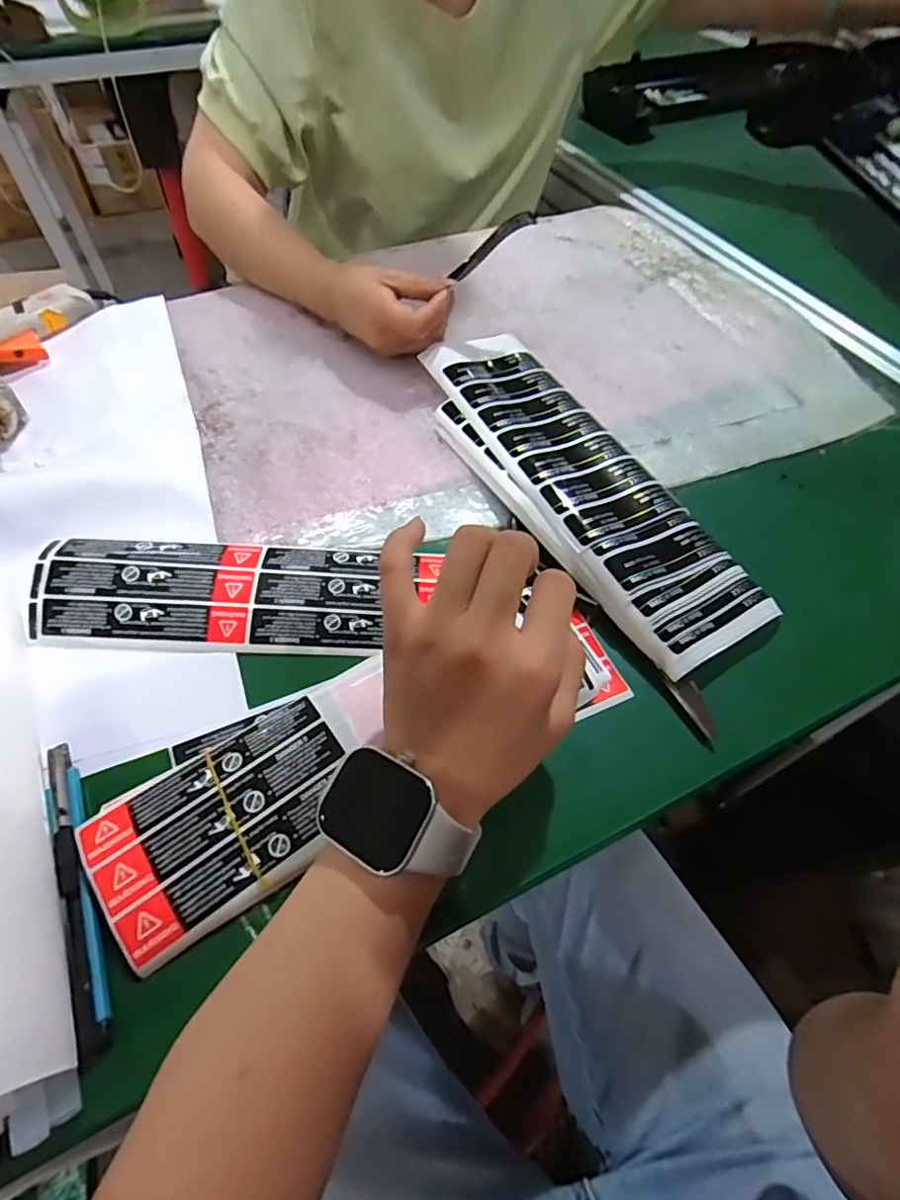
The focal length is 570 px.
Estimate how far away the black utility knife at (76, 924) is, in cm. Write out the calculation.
Opposite edges: (58, 746), (97, 1056)
Actual span across the line of sight ≈ 14.4 cm
Span in pixels = √((97 - 58)² + (1056 - 746)²) = 312 px
Depth = focal length × actual span / span in pixels = 570 × 14.4 / 312 = 26.3 cm
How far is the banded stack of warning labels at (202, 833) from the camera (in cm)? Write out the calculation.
Opposite edges: (101, 912), (362, 741)
Actual span across the line of sight ≈ 15.0 cm
Span in pixels = √((362 - 101)² + (912 - 741)²) = 312 px
Depth = focal length × actual span / span in pixels = 570 × 15.0 / 312 = 27.4 cm
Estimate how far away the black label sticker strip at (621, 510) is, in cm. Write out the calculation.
Opposite edges: (435, 347), (730, 648)
Actual span across the line of sight ≈ 29.3 cm
Span in pixels = √((730 - 435)² + (648 - 347)²) = 421 px
Depth = focal length × actual span / span in pixels = 570 × 29.3 / 421 = 39.7 cm
